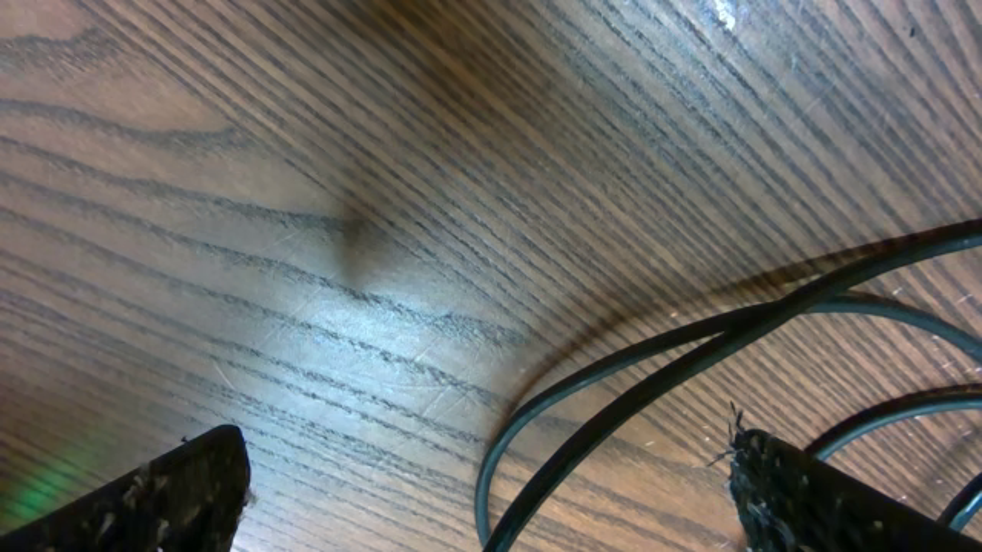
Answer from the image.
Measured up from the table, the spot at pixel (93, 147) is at zero centimetres.
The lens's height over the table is eleven centimetres.
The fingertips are four centimetres off the table.
